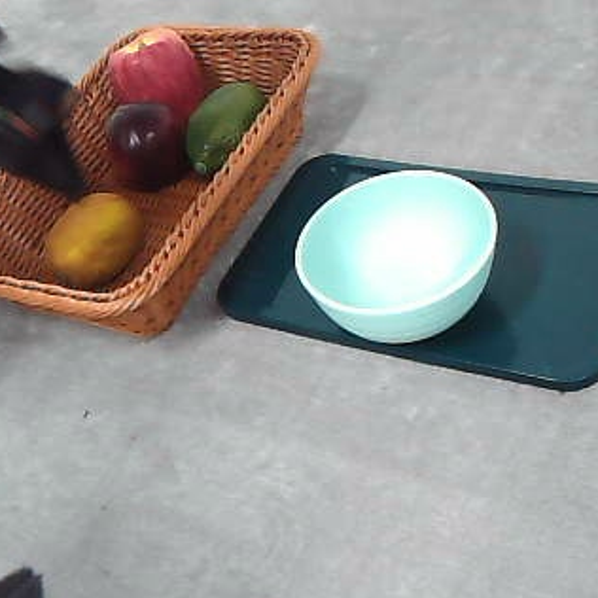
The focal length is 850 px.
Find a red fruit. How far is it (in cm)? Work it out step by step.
Position in the image: (154, 69)
Edge pixels: (112, 54), (203, 87)
Size in the image = sqrt((203 - 112)^2 + (87 - 54)^2) = 97 px
Real size: about 7.3 cm
Depth = focal length * real size / size in the image = 850 * 7.3 / 97 = 64.0 cm
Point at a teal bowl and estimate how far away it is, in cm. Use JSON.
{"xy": [392, 258], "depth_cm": 55.4}
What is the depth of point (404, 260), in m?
0.553
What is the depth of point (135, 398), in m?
0.552
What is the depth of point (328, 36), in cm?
76.2
